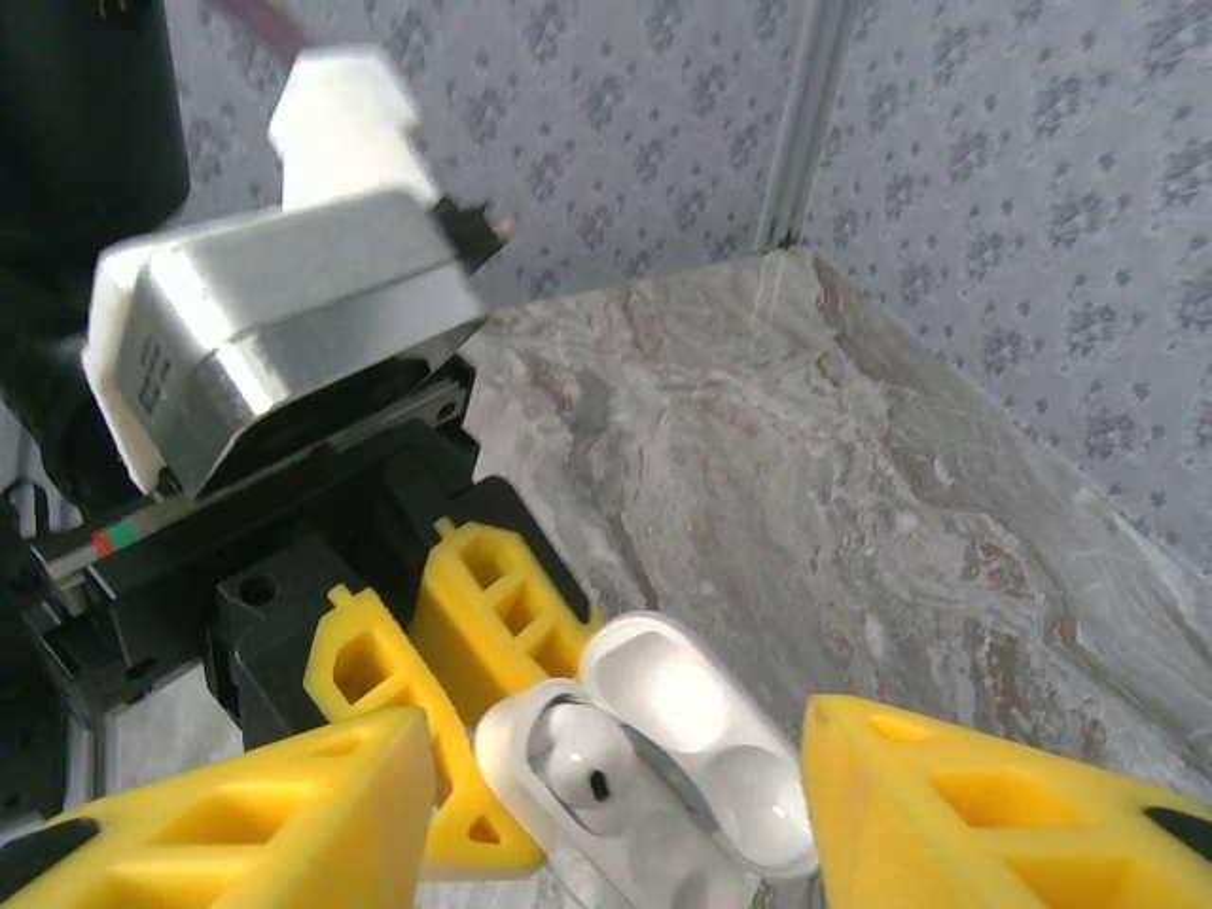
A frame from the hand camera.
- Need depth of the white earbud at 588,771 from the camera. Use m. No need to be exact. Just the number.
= 0.12
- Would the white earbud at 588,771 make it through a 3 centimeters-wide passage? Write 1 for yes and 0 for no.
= 1
